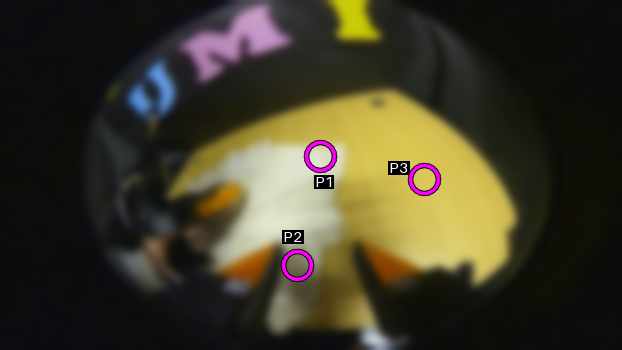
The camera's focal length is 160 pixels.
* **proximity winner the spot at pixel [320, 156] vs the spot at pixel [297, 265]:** the spot at pixel [297, 265]
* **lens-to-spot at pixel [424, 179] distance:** 22.9 centimetres
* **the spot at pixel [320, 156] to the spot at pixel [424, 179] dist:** 21.3 centimetres
